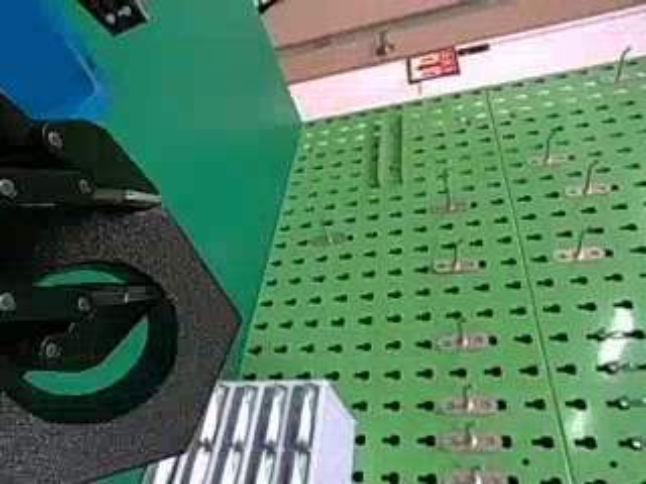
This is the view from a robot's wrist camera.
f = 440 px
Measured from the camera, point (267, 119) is 100.8 centimetres away.
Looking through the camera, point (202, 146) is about 73.6 centimetres away.
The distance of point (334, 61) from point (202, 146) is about 117.8 centimetres.
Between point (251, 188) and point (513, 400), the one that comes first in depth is point (513, 400).
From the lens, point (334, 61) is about 174.2 centimetres away.
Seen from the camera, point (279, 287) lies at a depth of 86.2 centimetres.
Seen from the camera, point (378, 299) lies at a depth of 77.2 centimetres.
